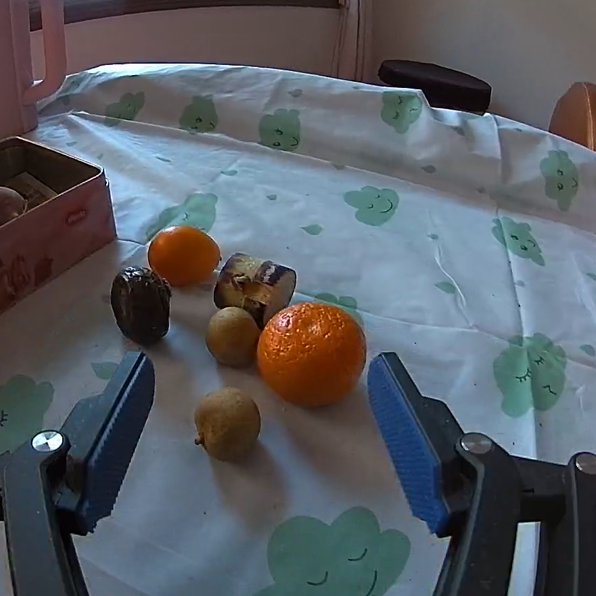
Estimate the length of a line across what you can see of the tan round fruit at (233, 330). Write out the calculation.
Physical size ≈ 2.8 cm
Opposite edges: (225, 367), (239, 307)
Size in pixels = sqrt((239 - 225)^2 + (367 - 307)^2) = 62 px
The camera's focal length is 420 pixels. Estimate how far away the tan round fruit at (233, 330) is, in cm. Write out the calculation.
Distance = focal length * physical size / size in pixels = 420 * 2.8 / 62 = 19.0 cm
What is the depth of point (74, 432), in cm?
7.6
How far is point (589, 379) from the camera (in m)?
0.173
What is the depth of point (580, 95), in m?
1.045
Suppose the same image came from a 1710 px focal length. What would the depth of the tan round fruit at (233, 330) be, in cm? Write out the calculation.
Distance = focal length * physical size / size in pixels = 1710 * 2.8 / 62 = 77.2 cm
